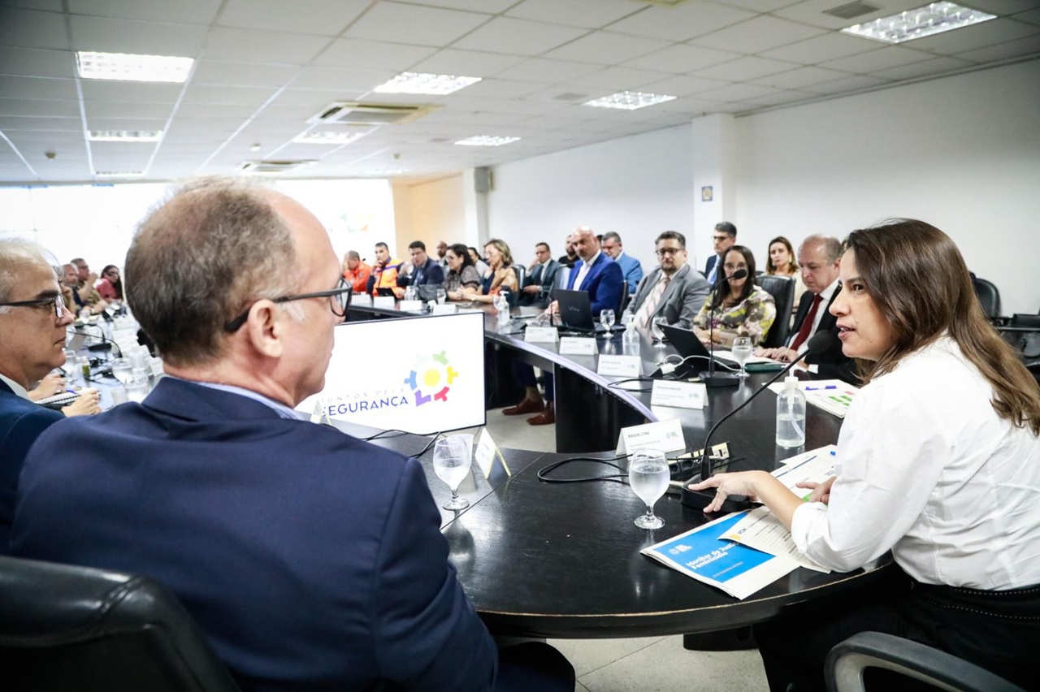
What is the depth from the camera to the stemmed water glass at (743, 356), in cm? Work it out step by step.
Edges: (745, 336), (741, 377)
Real span across the view ≈ 15.8 cm
Span in pixels = √((745 − 741)² + (377 − 336)²) = 41 px
Focal length ≈ 630 px
Distance from the camera = focal length × real span ÷ span in pixels = 630 × 15.8 ÷ 41 = 242.8 cm
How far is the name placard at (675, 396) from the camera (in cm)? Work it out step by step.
Edges: (651, 392), (707, 397)
Real span across the view ≈ 18.4 cm
Span in pixels = √((707 − 651)² + (397 − 392)²) = 56 px
Distance from the camera = focal length × real span ÷ span in pixels = 630 × 18.4 ÷ 56 = 207.0 cm
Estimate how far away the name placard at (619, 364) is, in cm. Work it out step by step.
Edges: (597, 364), (641, 367)
Real span across the view ≈ 18.3 cm
Span in pixels = √((641 − 597)² + (367 − 364)²) = 44 px
Distance from the camera = focal length × real span ÷ span in pixels = 630 × 18.3 ÷ 44 = 262.0 cm
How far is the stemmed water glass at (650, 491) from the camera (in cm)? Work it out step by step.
Edges: (648, 449), (652, 530)
Real span across the view ≈ 15.1 cm
Span in pixels = √((652 − 648)² + (530 − 449)²) = 81 px
Distance from the camera = focal length × real span ÷ span in pixels = 630 × 15.1 ÷ 81 = 117.4 cm
